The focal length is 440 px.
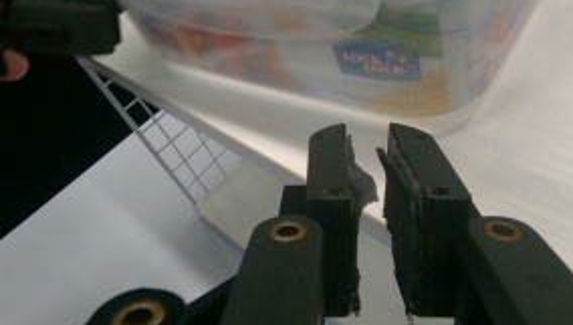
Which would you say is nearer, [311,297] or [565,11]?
[311,297]

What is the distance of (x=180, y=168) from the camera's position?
20.10 inches

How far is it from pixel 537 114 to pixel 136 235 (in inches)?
16.10

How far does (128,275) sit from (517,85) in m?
0.388

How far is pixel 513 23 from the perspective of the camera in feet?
0.489

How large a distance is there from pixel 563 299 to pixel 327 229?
1.52 inches

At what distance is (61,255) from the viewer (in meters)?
0.484

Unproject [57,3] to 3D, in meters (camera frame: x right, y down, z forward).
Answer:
(-0.105, -0.074, 0.208)

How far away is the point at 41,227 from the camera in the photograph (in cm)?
52.6

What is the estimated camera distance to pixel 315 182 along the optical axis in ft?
0.279

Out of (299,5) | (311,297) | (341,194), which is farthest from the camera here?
(299,5)

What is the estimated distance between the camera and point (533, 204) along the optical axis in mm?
124

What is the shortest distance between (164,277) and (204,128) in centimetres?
25.2

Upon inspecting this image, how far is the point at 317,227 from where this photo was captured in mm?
73

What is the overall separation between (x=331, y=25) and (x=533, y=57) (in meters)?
0.087

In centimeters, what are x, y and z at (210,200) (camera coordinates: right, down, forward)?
(-7.2, 3.7, 43.8)

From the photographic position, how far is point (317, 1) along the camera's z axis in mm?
130

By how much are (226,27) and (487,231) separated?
0.138m

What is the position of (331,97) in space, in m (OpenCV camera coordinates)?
(0.018, -0.025, 0.170)

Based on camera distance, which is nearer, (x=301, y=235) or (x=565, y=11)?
(x=301, y=235)

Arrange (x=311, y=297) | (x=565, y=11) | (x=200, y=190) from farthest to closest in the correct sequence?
(x=200, y=190)
(x=565, y=11)
(x=311, y=297)

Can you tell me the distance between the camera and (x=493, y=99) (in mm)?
153

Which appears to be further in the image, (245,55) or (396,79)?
(245,55)
